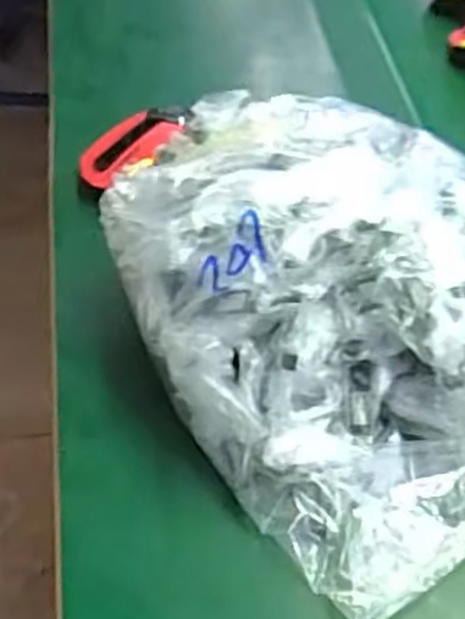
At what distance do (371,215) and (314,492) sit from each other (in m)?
0.155

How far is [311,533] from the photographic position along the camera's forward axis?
0.413 metres

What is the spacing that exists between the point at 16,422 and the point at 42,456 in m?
0.083

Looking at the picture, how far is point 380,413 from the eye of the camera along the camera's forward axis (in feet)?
1.518

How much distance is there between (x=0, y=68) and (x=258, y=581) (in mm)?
1781

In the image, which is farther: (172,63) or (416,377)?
(172,63)

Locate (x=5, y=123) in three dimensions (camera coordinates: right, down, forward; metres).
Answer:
(-0.436, -0.354, 1.637)

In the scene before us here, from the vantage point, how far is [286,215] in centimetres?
44.1

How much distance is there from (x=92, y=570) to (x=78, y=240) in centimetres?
27.1

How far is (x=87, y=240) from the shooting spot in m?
0.601

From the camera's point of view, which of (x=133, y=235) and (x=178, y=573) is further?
(x=133, y=235)

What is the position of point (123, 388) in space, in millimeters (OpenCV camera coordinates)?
(-65, 48, 487)

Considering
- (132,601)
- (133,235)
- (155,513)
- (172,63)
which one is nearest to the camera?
(132,601)

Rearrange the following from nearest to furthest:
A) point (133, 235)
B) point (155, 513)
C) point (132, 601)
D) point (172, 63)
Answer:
point (132, 601) → point (155, 513) → point (133, 235) → point (172, 63)

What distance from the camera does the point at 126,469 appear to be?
0.457 meters

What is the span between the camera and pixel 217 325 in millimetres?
425

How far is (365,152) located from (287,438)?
168mm

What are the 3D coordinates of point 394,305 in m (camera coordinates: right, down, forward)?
(0.088, -0.002, 0.434)

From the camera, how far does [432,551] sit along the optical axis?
0.415 m

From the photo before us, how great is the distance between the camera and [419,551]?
16.32 inches

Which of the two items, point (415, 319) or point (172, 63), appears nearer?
point (415, 319)

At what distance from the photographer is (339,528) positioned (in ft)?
1.362

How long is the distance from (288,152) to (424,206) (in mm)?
82
